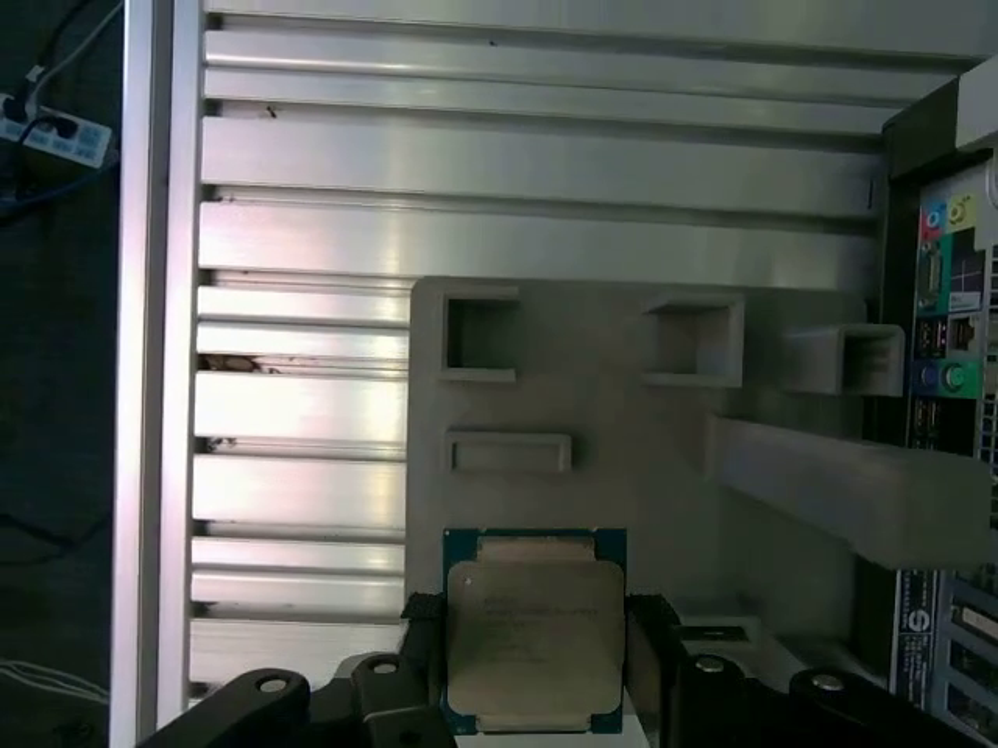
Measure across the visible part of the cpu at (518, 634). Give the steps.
True size ≈ 4.1 cm
Endpoints: (446, 634), (624, 634)
Size in pixels = 624 - 446 = 178 px
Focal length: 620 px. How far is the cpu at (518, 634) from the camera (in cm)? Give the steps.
Distance from the camera = focal length · true size / size in pixels = 620 · 4.1 / 178 = 14.3 cm
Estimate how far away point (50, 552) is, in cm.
110.3
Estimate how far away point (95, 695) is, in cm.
112.5
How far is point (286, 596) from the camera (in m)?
0.295
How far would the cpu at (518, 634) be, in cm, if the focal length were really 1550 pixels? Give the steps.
Distance from the camera = focal length · true size / size in pixels = 1550 · 4.1 / 178 = 35.7 cm
